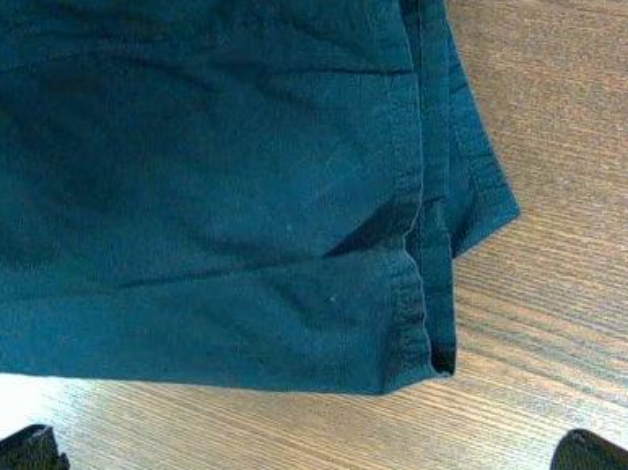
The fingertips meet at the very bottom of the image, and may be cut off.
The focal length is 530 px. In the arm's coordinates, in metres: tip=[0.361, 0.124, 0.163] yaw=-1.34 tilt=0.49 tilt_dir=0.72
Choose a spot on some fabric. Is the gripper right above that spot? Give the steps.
Fabric: pixel (145, 176)
Spot straight below the gripper: (389, 333)
Error right in the picture ≈ -0.132 m
Error up in the picture ≈ 0.079 m
Picture right, in the arm's axes = (cos(yaw), sin(yaw)) = (cos(-1.34), sin(-1.34)) = (0.229, -0.973)
Picture up, in the arm's axes = (-sin(yaw), cos(yaw)) = (0.973, 0.229)
Move = error right × picture right + error up × picture up = -0.132 × (0.229, -0.973) + 0.079 × (0.973, 0.229) = (0.047, 0.147) m
Target = tip + move = (0.361, 0.124) + (0.047, 0.147) = (0.408, 0.271) m
Distance to move = √(0.047² + 0.147²) = 0.154 m
Lined up (within 0.02 m)? 0.154 ≥ 0.02, so no
